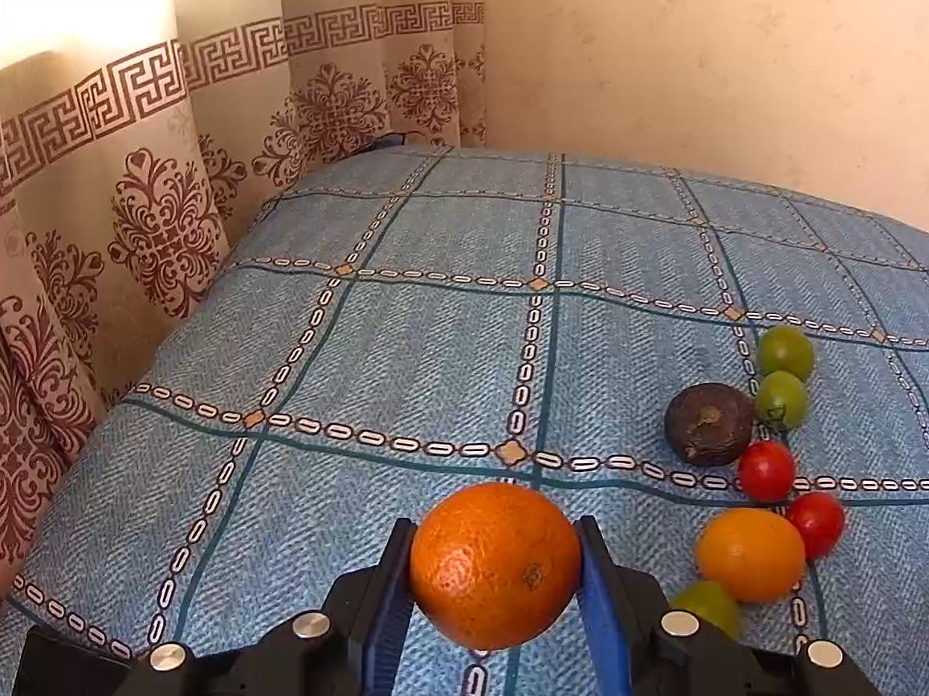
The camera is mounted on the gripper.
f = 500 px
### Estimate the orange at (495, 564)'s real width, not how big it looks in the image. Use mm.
Roughly 37mm.

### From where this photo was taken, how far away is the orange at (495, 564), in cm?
Roughly 9.3cm.

